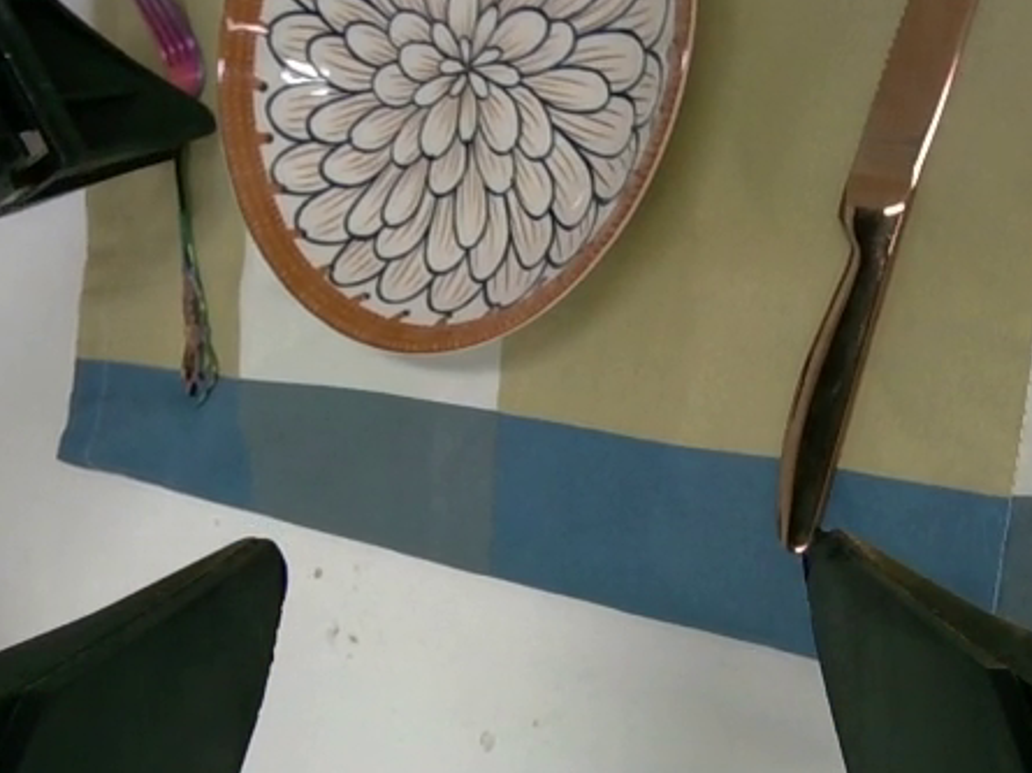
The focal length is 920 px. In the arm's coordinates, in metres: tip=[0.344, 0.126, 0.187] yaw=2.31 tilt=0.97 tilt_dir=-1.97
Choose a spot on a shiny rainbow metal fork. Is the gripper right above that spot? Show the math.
Shiny rainbow metal fork: at (161, 10)
Going straight down, the gripper lands at: (827, 484)
Gap right in the image ≈ -0.301 m
Gap up in the image ≈ 0.210 m
Image right, in the arm's axes = (cos(yaw), sin(yaw)) = (cos(2.31), sin(2.31)) = (-0.674, 0.739)
Image up, in the arm's axes = (-sin(yaw), cos(yaw)) = (-0.739, -0.674)
Move = gap right · image right + gap up · image up = -0.301 · (-0.674, 0.739) + 0.210 · (-0.739, -0.674) = (0.048, -0.364) m
New position = tip + move = (0.344, 0.126) + (0.048, -0.364) = (0.392, -0.238) m
Length of the move = √(0.048² + (-0.364)²) = 0.367 m
Lined up (within 0.02 m)? 0.367 ≥ 0.02, so no
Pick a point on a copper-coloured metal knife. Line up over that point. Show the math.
Copper-coloured metal knife: at (919, 75)
Going straight down, the gripper lands at: (827, 484)
Gap right in the image ≈ 0.029 m
Gap up in the image ≈ 0.117 m
Image right, in the arm's axes = (cos(yaw), sin(yaw)) = (cos(2.31), sin(2.31)) = (-0.674, 0.739)
Image up, in the arm's axes = (-sin(yaw), cos(yaw)) = (-0.739, -0.674)
Move = gap right · image right + gap up · image up = 0.029 · (-0.674, 0.739) + 0.117 · (-0.739, -0.674) = (-0.106, -0.057) m
New position = tip + move = (0.344, 0.126) + (-0.106, -0.057) = (0.238, 0.069) m
Length of the move = √((-0.106)² + (-0.057)²) = 0.120 m
Lined up already (within 0.02 m)? 0.120 ≥ 0.02, so no
